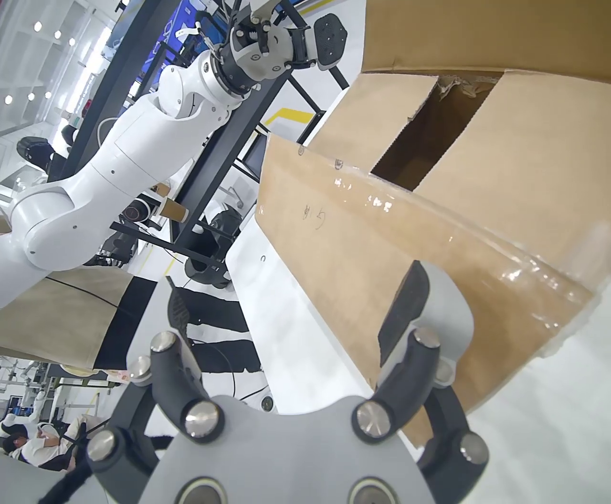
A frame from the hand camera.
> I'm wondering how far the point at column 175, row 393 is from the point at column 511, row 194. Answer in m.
0.186 m.
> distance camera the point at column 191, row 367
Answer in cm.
7.4 cm.
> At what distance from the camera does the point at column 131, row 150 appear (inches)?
13.2 in.
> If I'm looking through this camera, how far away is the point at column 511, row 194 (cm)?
12.9 cm.
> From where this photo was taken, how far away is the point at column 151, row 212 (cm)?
135.5 cm.
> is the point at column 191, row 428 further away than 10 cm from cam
No.
